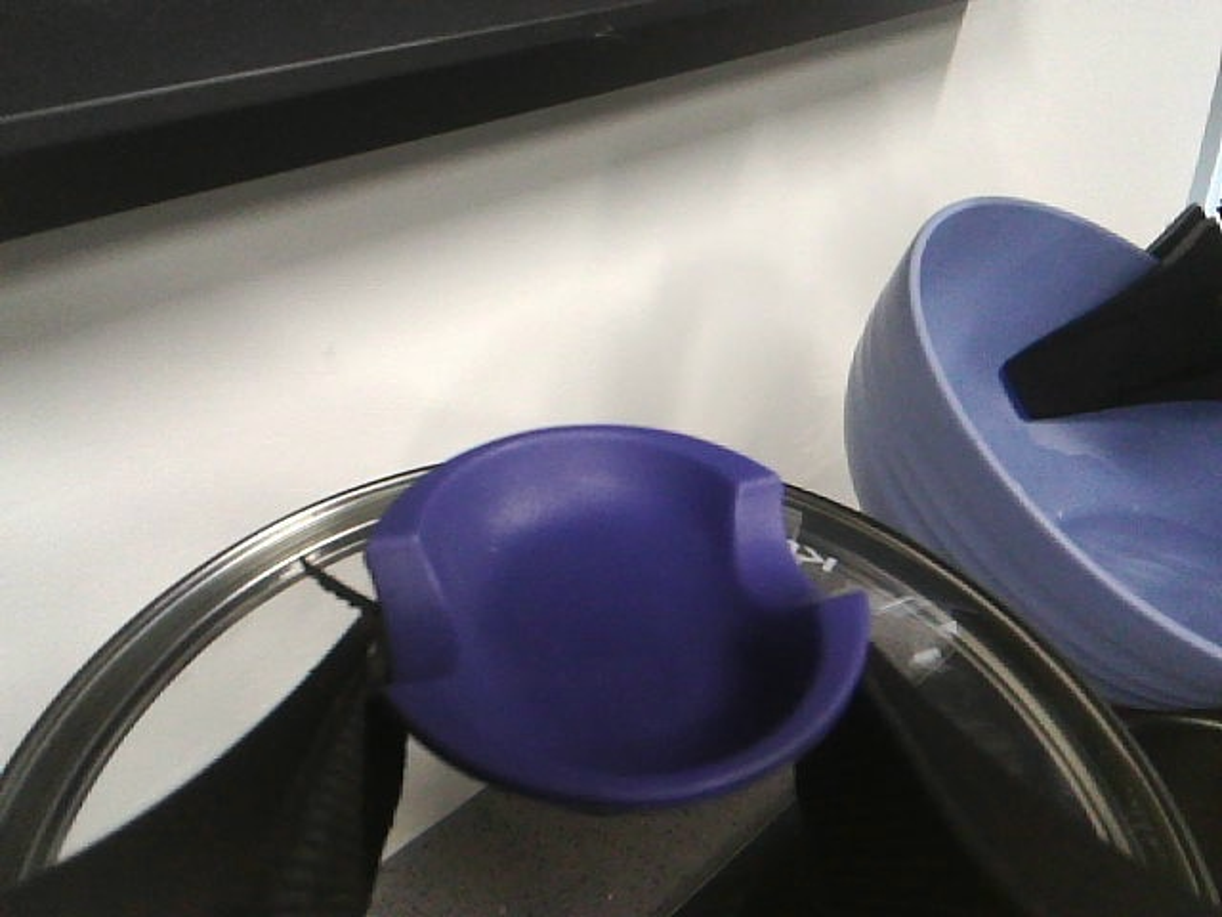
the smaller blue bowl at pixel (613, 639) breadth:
0.048 m
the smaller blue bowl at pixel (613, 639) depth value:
0.110 m
